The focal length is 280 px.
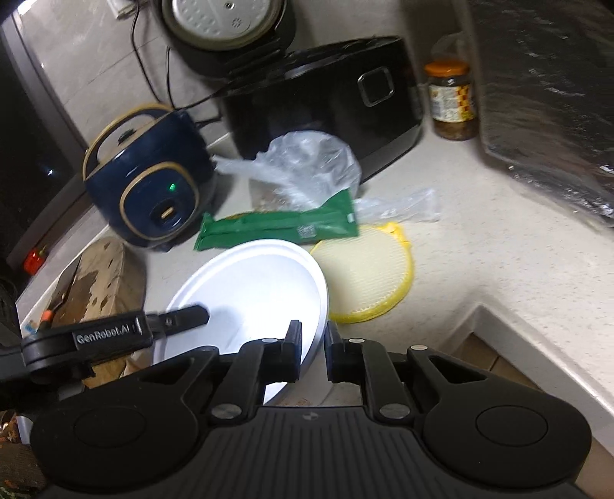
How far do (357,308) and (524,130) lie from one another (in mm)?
248

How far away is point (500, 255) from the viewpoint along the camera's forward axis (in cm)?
22.6

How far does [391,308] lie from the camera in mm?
232

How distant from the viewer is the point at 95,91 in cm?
38.4

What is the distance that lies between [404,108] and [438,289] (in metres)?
0.24

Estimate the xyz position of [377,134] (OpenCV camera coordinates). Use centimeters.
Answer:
(8.2, -15.2, 32.0)

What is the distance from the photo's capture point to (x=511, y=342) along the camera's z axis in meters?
0.19

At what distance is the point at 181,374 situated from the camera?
0.07m

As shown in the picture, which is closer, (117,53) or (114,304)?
(114,304)

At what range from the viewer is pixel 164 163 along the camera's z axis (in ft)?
1.14

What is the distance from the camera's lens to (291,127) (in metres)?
0.30

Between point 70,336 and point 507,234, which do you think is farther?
point 507,234

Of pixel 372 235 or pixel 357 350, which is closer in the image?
pixel 357 350

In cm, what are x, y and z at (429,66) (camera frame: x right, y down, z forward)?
(17.1, -27.6, 31.6)

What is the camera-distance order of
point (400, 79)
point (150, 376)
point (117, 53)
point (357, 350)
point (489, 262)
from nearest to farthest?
point (150, 376), point (357, 350), point (489, 262), point (400, 79), point (117, 53)

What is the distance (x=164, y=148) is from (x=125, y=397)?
390mm

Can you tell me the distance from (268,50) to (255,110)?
0.27 metres

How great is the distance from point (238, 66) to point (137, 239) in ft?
1.20

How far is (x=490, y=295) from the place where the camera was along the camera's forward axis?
20.7 centimetres

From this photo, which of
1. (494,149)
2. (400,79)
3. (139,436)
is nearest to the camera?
(139,436)

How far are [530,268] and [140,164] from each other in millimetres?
473

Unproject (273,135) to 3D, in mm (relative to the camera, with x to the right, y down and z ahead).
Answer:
(-43, -146, 315)

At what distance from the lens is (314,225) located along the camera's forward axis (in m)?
0.29
